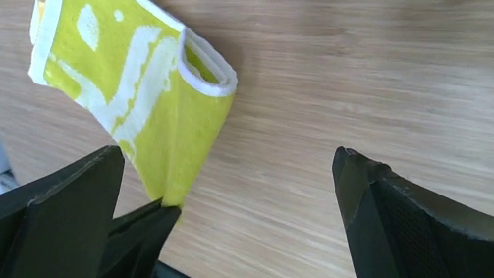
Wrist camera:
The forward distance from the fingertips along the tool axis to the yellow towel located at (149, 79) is 13.0 cm.
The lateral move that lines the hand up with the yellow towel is 6.4 cm to the left.
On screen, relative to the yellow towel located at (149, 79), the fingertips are lower.
